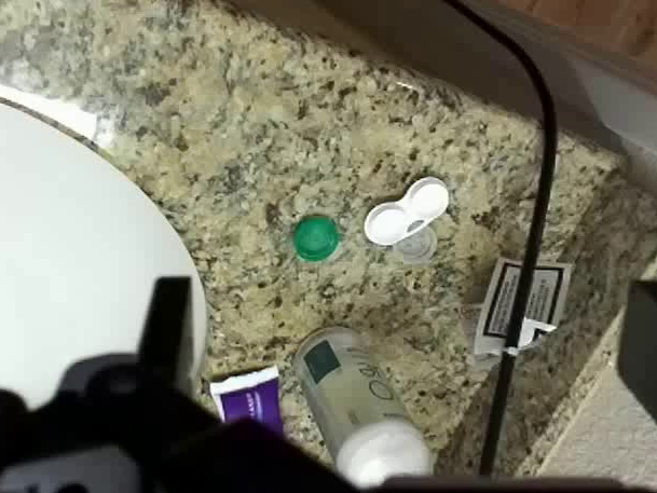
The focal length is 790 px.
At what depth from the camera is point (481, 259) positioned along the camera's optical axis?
62.3 cm

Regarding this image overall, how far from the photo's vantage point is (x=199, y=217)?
0.535 metres

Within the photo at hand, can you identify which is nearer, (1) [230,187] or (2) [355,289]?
(1) [230,187]

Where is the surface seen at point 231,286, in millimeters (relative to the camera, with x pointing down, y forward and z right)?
(29, 572, -71)

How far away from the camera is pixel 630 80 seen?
1.963ft

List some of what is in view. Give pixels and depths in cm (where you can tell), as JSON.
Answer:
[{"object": "purple packet", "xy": [249, 396], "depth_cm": 61.5}, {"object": "green cap", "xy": [314, 237], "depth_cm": 56.5}, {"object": "torn printed packet", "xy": [546, 291]}, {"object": "pale round cap", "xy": [415, 246], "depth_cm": 59.8}]

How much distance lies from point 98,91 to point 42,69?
3.5cm

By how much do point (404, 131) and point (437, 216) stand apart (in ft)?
0.253

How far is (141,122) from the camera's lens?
488 millimetres

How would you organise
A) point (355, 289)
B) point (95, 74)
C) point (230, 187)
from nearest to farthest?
point (95, 74) → point (230, 187) → point (355, 289)

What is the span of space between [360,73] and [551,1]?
1.118 meters

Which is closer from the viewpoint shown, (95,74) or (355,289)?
(95,74)

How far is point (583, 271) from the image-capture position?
2.015 ft

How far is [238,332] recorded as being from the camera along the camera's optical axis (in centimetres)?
59.5

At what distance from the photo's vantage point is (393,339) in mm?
639

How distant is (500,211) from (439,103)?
10.8cm

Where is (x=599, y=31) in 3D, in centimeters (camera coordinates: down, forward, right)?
(-41.7, 156.1, 52.1)

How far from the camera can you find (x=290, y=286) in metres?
0.586
